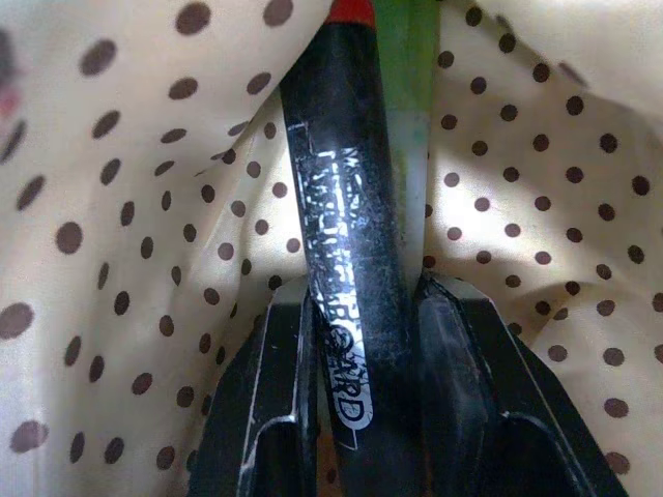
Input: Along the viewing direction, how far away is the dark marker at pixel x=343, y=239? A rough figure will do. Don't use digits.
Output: Eight centimetres
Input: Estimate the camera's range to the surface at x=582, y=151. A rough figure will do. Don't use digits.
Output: Nine centimetres
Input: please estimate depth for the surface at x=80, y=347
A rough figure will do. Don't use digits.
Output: Six centimetres
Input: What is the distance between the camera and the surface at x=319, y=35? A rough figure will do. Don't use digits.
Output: Seven centimetres
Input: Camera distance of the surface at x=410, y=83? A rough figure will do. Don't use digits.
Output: Nine centimetres
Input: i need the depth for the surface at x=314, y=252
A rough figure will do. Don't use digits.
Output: Eight centimetres
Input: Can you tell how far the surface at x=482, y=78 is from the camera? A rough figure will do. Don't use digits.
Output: Ten centimetres
